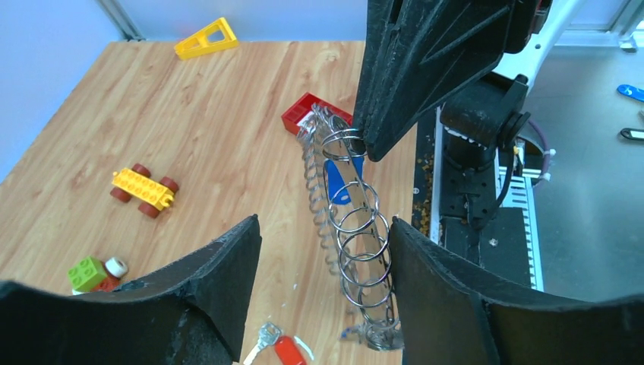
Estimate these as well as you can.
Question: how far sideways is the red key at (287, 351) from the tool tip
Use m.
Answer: 0.045 m left.

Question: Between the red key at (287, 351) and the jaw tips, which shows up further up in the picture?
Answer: The jaw tips.

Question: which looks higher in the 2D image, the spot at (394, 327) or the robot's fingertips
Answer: The robot's fingertips.

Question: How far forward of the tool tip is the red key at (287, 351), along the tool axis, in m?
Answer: 0.007 m.

